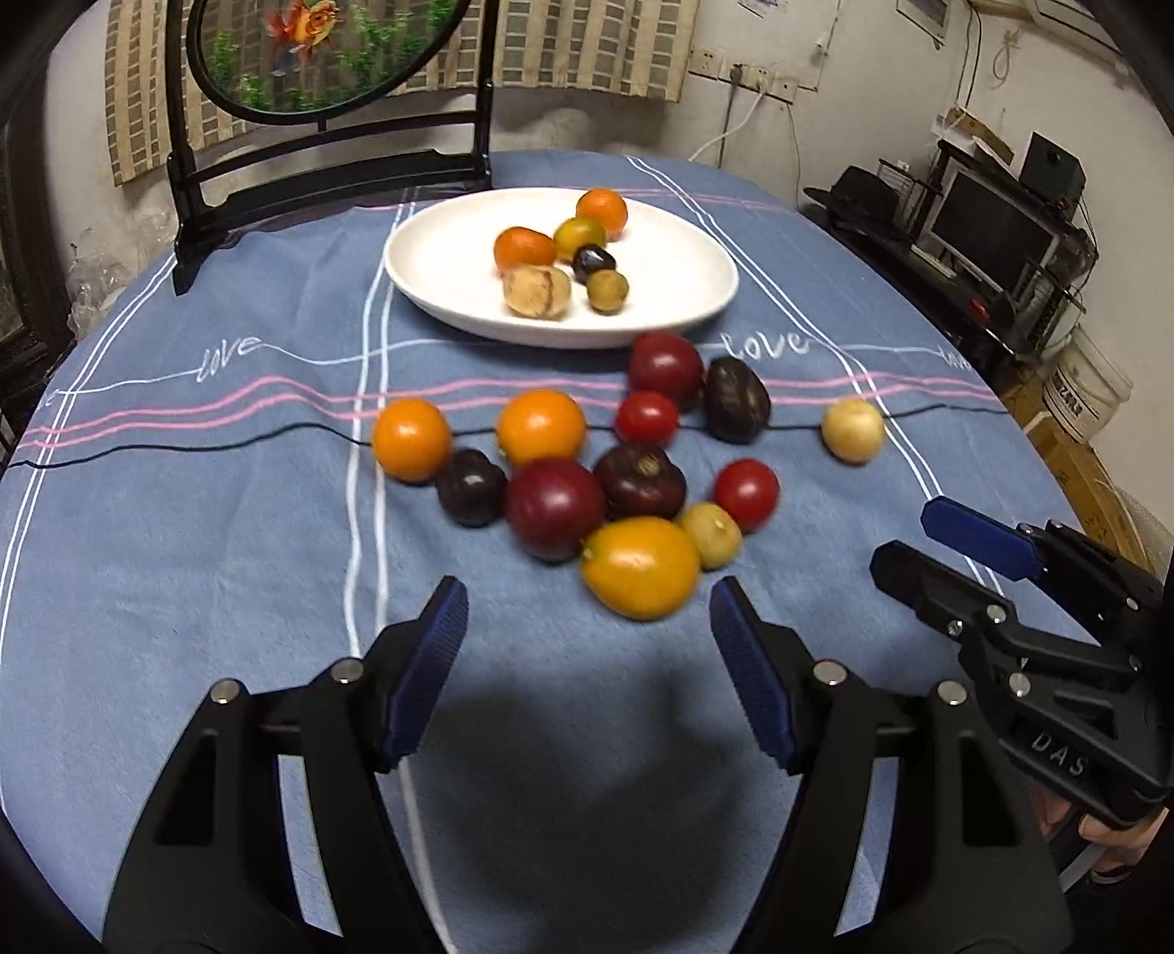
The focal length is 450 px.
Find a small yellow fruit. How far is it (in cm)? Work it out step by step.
Position in the image: (642, 564)
Endpoints: (580, 568), (699, 568)
Apparent size = 699 - 580 = 119 px
True size ≈ 4.2 cm
Depth = focal length · true size / apparent size = 450 · 4.2 / 119 = 15.9 cm
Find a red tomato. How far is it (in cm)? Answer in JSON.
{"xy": [748, 485], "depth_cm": 18.3}
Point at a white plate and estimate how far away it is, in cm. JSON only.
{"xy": [438, 256], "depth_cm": 30.5}
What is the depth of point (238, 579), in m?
0.145
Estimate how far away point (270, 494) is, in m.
0.174
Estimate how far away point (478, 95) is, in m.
0.334
